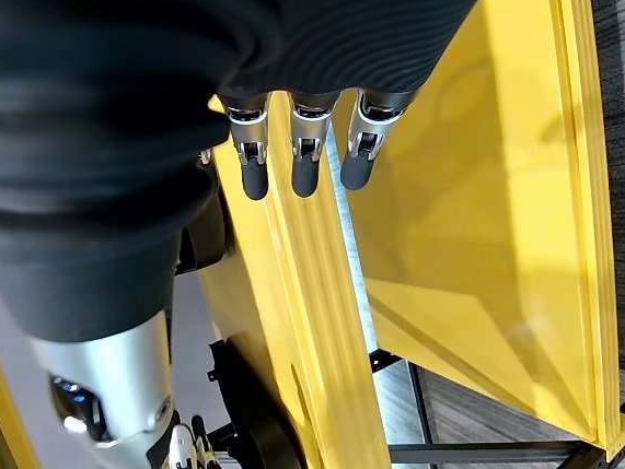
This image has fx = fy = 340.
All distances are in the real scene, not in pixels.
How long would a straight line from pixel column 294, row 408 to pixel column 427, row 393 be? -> The distance is about 76.8 cm.
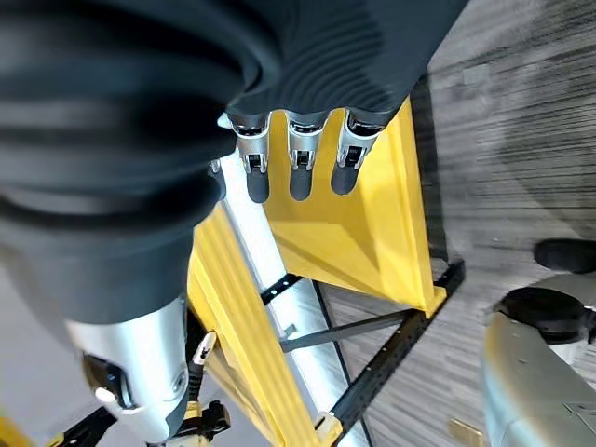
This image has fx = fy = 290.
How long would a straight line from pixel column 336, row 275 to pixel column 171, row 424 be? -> The distance is about 58.6 cm.
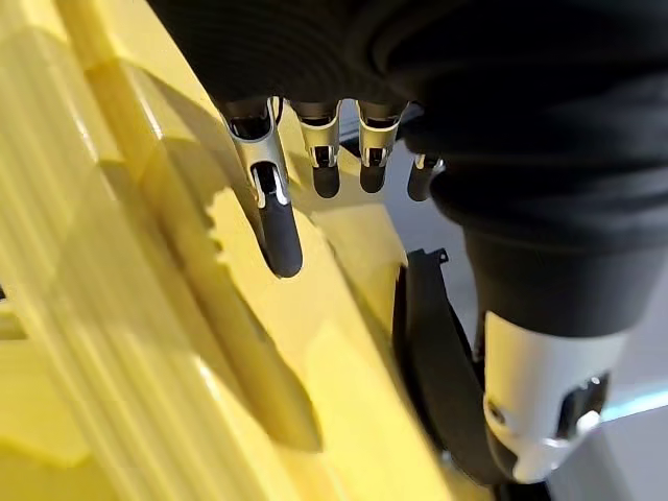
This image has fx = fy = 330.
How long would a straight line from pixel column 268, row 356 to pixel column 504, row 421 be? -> The distance is about 6.5 cm.
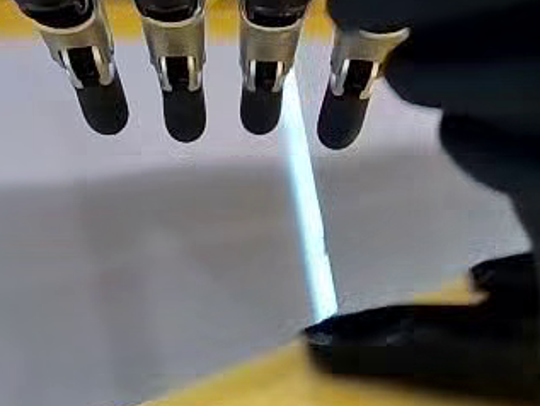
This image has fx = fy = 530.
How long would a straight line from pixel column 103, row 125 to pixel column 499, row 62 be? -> The distance is about 14.2 cm.
